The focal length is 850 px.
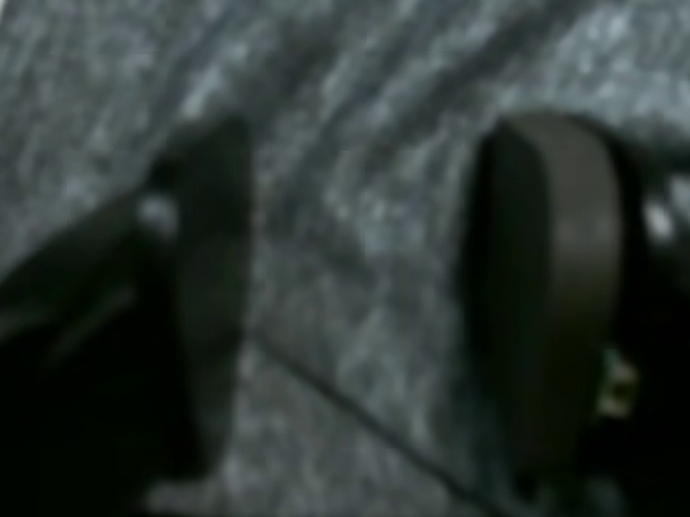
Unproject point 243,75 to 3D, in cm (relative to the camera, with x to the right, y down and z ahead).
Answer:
(-1.4, -2.6, 12.1)

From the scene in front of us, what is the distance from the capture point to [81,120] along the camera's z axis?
0.12 m

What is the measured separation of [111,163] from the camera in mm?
121

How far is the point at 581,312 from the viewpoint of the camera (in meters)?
0.09

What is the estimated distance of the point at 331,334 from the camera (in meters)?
0.11

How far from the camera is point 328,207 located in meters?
0.11

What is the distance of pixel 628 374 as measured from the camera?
90mm

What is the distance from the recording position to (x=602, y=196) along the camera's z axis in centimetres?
8.6

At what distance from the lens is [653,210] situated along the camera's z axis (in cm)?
8.6

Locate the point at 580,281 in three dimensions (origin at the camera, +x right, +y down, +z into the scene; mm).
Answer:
(24, 2, 85)

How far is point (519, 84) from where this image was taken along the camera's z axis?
12.0cm
